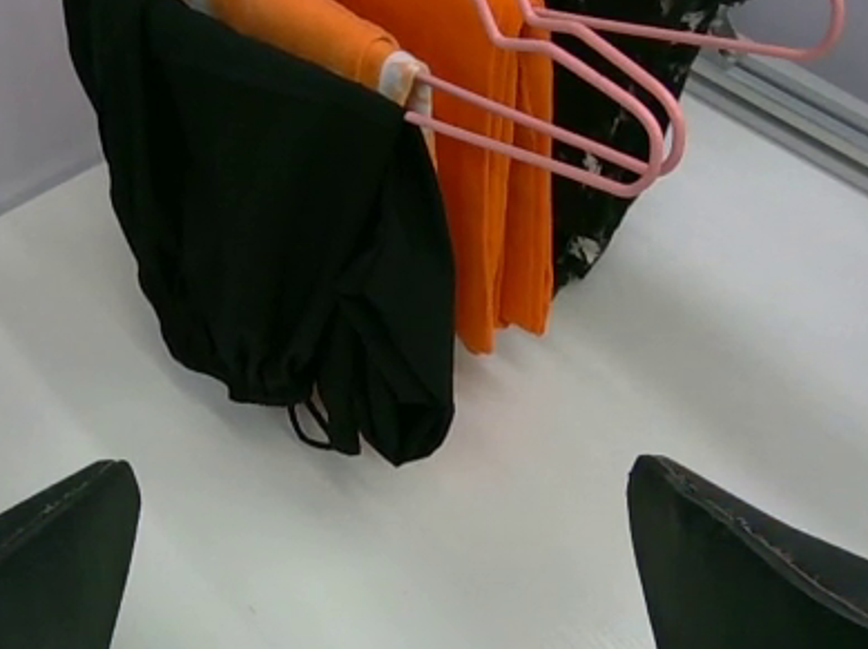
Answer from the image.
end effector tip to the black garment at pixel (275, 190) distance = 11.7 in
